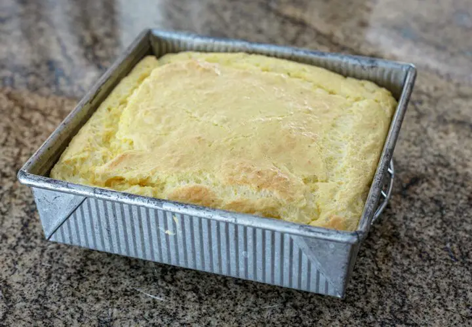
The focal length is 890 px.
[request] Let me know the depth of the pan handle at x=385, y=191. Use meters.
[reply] about 0.626 m
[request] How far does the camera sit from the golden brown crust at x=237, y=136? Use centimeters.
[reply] about 56.5 cm
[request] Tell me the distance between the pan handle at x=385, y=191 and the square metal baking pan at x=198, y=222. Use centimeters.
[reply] about 18.0 cm
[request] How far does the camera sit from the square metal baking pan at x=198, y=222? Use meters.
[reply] about 0.499 m
